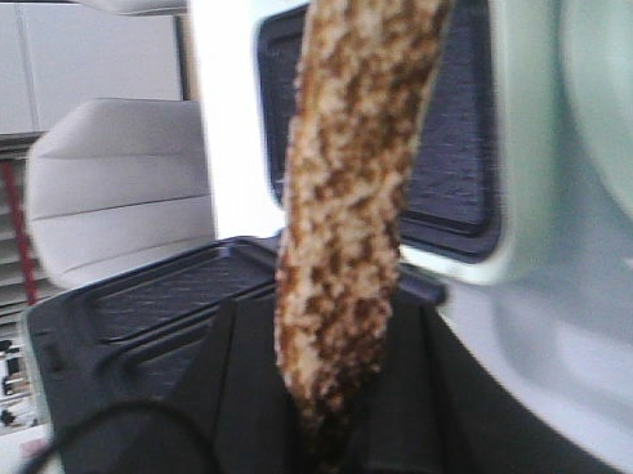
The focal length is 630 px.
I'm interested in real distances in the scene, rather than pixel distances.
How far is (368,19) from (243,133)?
0.603 metres

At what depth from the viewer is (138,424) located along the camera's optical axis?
0.602 feet

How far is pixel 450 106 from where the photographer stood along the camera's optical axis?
28.5 centimetres

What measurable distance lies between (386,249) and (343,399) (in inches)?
0.93

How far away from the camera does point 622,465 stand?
30.7 centimetres

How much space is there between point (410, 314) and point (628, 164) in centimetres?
19.0

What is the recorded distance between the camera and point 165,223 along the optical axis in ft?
5.220

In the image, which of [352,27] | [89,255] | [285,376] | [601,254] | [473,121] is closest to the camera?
[352,27]

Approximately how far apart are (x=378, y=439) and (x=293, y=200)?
0.107 feet

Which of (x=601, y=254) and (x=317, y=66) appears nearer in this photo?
(x=317, y=66)

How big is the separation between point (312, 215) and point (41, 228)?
161.7 cm

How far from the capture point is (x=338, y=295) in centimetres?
8.2

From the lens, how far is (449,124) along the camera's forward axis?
0.287 meters

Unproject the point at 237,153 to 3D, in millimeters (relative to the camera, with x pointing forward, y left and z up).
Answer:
(682, 85, 90)

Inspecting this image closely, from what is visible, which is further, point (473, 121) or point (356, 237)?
point (473, 121)

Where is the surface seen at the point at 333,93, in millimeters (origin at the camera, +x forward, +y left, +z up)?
(70, -2, 16)

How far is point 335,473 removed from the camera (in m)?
0.095

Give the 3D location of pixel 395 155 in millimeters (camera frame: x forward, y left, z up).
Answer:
(74, -9, 10)

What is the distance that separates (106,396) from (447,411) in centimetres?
16.4

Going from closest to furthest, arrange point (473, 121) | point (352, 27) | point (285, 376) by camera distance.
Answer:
point (352, 27) → point (285, 376) → point (473, 121)

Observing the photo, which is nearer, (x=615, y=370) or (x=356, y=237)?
(x=356, y=237)

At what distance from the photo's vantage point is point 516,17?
0.249 metres

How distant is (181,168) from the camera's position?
63.41 inches
